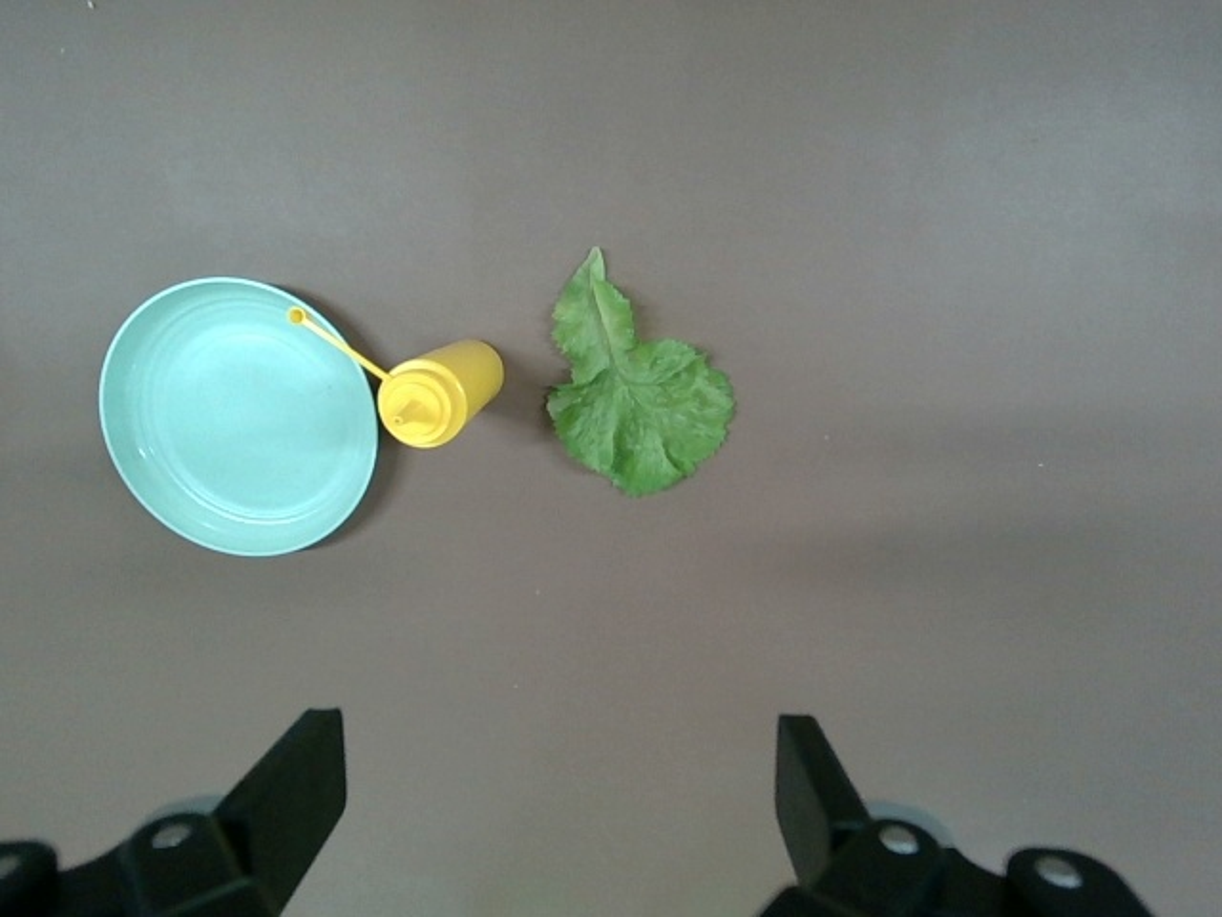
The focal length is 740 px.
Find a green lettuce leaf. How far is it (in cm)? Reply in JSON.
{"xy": [642, 411], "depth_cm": 51.8}
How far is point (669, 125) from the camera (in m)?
0.484
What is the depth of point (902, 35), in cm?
46.7
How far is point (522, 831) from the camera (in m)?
0.614
